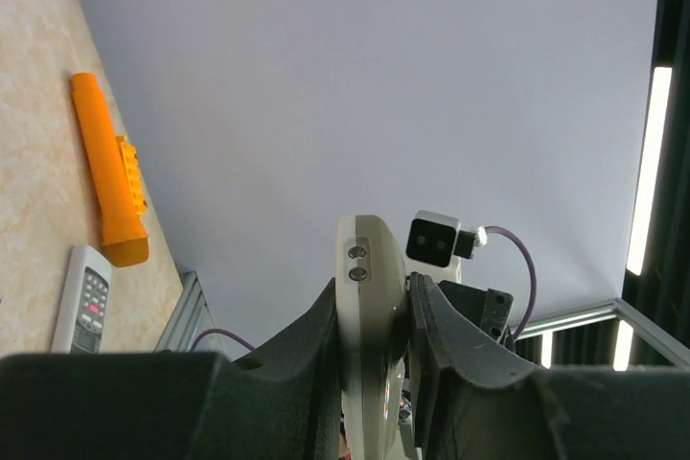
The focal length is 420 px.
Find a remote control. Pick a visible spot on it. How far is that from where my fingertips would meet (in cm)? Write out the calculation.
Where the fingertips would meet: pixel (383, 284), depth ≈ 14.9 cm
Remote control: pixel (81, 315), depth ≈ 40.5 cm
Forward = object depth - fingertip depth = 40.5 - 14.9 = 25.6 cm
Right of the fingertips ≈ -29.8 cm
Down from the fingertips ≈ 6.5 cm
Total distance = √(forward² + right² + down²) = √(25.6² + (-29.8)² + 6.5²) = 39.8 cm
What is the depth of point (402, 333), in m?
0.119
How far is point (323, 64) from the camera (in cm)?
68.3
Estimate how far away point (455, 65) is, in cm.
72.1
